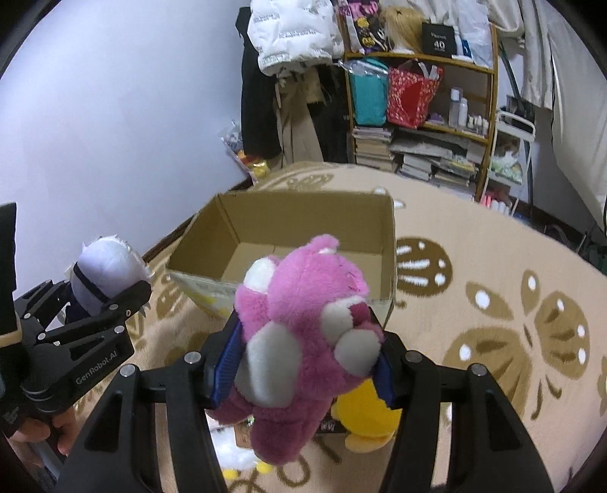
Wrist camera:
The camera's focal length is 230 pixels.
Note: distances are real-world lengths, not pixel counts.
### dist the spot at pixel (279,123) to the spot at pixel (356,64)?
roughly 18.7 in

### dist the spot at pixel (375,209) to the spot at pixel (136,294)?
roughly 10.5 in

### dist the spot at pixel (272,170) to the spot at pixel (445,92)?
roughly 39.4 in

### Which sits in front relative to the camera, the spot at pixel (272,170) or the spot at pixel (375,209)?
the spot at pixel (375,209)

